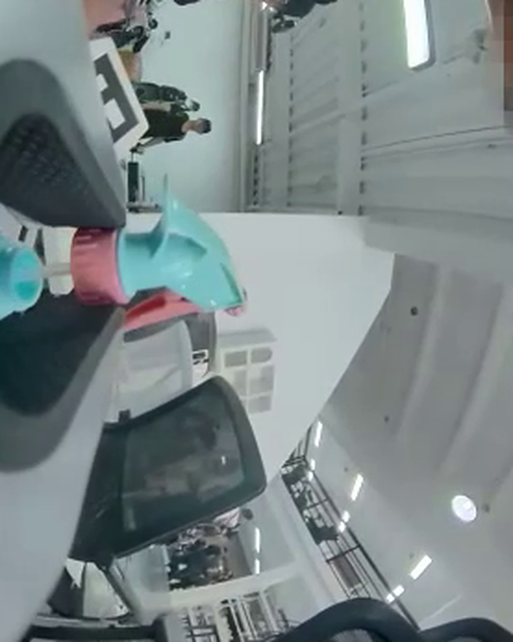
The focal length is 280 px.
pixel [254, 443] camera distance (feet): 2
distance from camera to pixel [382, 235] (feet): 6
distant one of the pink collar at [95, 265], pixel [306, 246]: pixel [306, 246]
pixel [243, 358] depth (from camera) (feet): 10
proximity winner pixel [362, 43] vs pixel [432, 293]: pixel [362, 43]
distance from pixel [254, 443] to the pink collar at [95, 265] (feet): 2
